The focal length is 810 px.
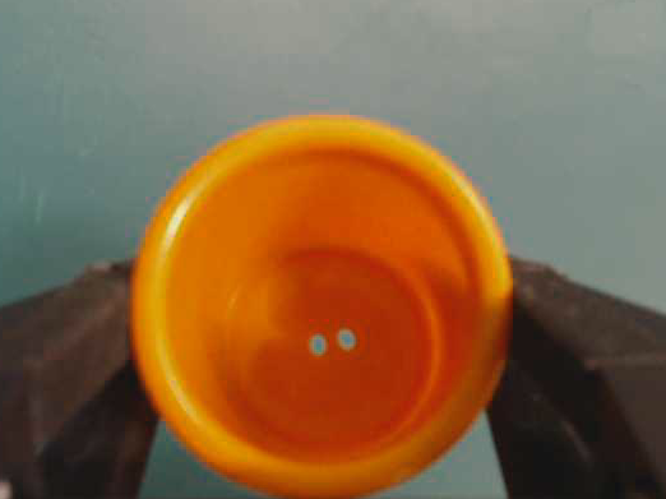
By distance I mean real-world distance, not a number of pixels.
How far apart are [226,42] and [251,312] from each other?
0.366ft

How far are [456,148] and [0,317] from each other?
0.153m

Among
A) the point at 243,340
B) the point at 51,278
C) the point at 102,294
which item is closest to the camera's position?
the point at 102,294

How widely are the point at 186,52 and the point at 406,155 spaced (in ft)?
0.423

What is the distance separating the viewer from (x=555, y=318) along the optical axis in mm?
104

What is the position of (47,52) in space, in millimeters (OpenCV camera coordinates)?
(-84, -58, 237)

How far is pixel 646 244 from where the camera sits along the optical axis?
0.219 meters

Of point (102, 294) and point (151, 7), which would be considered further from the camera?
point (151, 7)

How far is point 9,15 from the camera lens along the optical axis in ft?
0.793

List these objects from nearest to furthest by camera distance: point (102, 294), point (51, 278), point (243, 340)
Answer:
1. point (102, 294)
2. point (243, 340)
3. point (51, 278)

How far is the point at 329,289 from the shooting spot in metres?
0.158

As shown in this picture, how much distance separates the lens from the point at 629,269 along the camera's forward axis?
21.7cm

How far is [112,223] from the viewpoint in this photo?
0.716ft

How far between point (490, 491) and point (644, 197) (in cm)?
9.1

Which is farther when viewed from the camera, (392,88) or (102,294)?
(392,88)

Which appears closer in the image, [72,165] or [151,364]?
[151,364]

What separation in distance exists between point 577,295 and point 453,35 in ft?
0.480

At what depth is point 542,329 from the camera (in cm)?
10.6

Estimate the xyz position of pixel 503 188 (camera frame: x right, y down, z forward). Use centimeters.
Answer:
(4.7, -1.7, 22.4)

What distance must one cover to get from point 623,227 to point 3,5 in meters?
0.193

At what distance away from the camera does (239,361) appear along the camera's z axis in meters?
0.155

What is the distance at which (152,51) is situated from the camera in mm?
238

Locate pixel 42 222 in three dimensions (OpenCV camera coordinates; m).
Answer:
(-0.079, -0.007, 0.218)
